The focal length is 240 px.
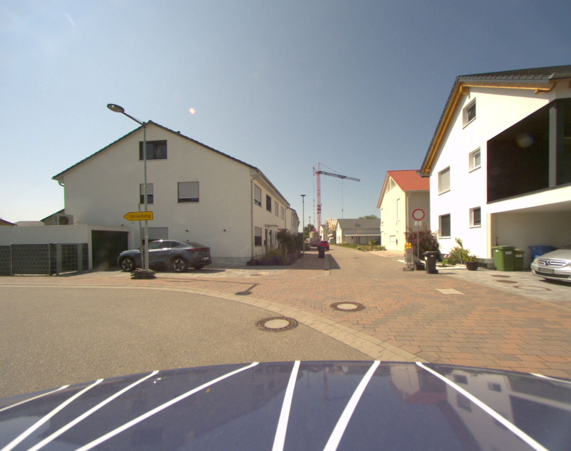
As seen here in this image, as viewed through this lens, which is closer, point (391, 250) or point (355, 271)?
point (355, 271)

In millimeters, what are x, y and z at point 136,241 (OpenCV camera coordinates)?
(-9619, 1069, 15844)

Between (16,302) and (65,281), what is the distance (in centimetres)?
353

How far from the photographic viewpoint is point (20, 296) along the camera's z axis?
7.96 m

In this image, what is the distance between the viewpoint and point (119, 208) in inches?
636

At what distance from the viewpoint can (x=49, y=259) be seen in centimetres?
1119

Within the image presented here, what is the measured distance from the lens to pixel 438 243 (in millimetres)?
15036

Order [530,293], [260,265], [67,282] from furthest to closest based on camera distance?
1. [260,265]
2. [67,282]
3. [530,293]

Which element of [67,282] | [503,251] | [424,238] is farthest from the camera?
[424,238]

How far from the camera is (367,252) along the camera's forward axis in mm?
26986

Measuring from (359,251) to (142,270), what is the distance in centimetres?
2549

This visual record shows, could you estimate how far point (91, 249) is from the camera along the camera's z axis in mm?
13188

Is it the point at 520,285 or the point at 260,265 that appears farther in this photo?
the point at 260,265

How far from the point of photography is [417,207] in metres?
21.3

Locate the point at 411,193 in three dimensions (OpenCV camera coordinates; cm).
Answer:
(1148, -284, 2100)

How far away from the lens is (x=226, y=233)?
14892mm

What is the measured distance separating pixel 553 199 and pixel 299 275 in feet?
31.2

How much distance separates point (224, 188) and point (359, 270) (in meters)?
9.44

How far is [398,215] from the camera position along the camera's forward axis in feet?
78.4

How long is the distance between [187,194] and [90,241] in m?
5.51

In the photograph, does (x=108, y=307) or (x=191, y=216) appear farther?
(x=191, y=216)

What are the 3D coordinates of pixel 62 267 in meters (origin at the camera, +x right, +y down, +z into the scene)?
(-10.53, 2.03, 11.70)

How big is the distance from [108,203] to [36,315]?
40.6 feet
